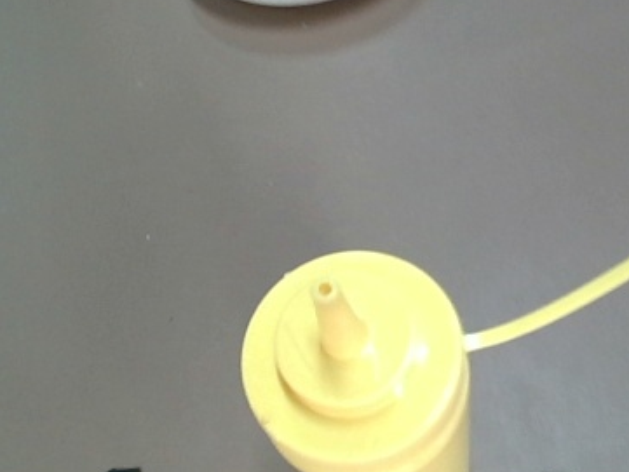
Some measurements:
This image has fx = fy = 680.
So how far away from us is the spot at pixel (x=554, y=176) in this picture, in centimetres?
approximately 37.6 cm
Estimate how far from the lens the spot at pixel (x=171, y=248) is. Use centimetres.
approximately 40.7 cm
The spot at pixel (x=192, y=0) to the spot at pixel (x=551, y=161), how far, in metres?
approximately 0.295 m
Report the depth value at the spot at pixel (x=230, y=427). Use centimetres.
approximately 34.5 cm
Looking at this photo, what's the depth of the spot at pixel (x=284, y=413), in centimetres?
approximately 17.3 cm
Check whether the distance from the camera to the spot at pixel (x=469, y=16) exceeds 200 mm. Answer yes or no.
yes
